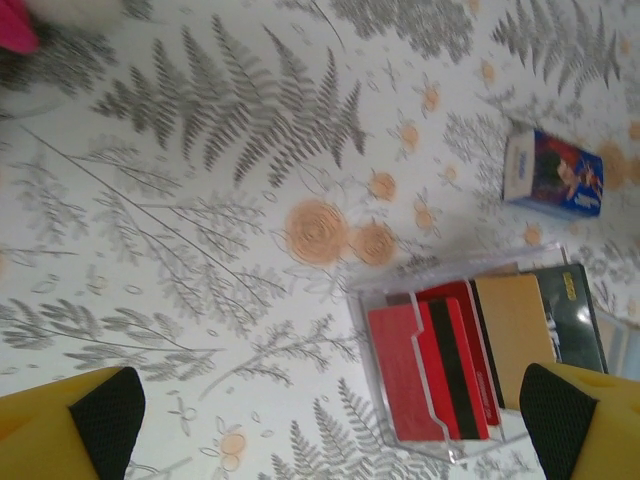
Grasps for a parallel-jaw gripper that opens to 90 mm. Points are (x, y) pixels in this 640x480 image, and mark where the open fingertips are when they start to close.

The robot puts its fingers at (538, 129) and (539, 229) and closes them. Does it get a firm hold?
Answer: Yes

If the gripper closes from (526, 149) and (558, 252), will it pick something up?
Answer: No

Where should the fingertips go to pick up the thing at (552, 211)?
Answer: [[542, 234], [546, 129]]

